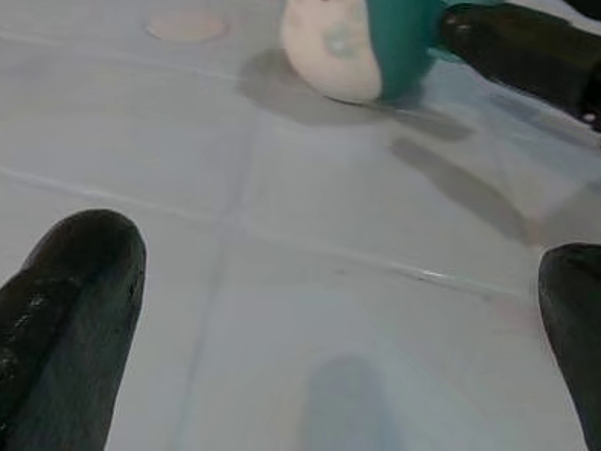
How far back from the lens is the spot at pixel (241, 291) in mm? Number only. 188
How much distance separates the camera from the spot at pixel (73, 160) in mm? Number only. 234
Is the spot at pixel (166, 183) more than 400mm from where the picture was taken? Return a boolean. false
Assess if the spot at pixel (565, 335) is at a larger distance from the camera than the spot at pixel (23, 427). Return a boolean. true
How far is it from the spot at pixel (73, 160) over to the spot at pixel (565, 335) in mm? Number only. 194
